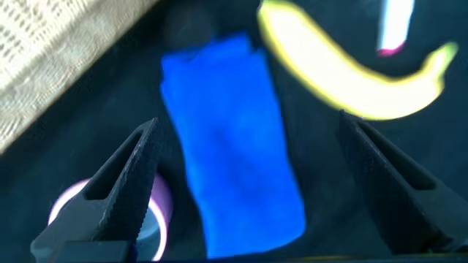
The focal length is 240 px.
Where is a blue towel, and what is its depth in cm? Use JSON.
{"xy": [220, 98], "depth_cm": 18.7}
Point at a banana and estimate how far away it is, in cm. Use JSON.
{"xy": [377, 97], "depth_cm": 20.6}
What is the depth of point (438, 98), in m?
0.24
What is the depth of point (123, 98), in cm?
21.7
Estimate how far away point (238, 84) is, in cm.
19.0
